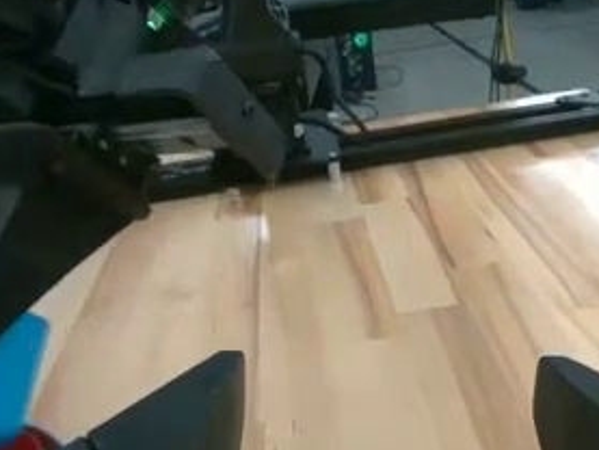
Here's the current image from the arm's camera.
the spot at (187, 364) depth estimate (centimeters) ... 44.9
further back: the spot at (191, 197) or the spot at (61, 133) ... spot at (191, 197)
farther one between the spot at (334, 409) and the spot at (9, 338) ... spot at (334, 409)
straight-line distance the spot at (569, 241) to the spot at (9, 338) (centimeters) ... 40.5
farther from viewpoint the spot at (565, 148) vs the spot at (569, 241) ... spot at (565, 148)
